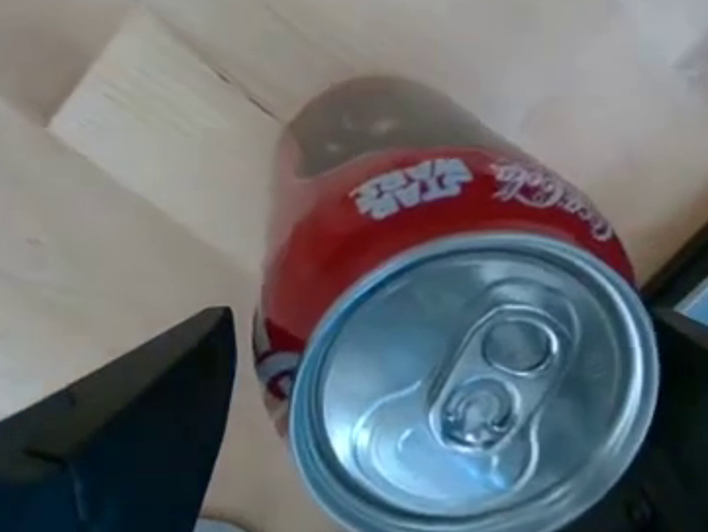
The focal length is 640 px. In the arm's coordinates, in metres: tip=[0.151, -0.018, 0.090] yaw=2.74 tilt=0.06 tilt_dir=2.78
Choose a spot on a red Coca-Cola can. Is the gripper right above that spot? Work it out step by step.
Red Coca-Cola can: at (465, 366)
Spot straight below the gripper: (444, 334)
Error right in the image: about -0.002 m
Error up in the image: about 0.011 m (as if seen from straight overhead; perspective puts the point's pixel below the landing spot)
Image right, in the arm's axes = (cos(yaw), sin(yaw)) = (cos(2.74), sin(2.74)) = (-0.920, 0.391)
Image up, in the arm's axes = (-sin(yaw), cos(yaw)) = (-0.391, -0.920)
Move = error right * image right + error up * image up = -0.002 * (-0.920, 0.391) + 0.011 * (-0.391, -0.920) = (-0.002, -0.011) m
Goal = tip + move = (0.151, -0.018) + (-0.002, -0.011) = (0.149, -0.029) m
Length of the move = sqrt((-0.002)^2 + (-0.011)^2) = 0.011 m
Lined up (within 0.02 m)? 0.011 < 0.02, so yes
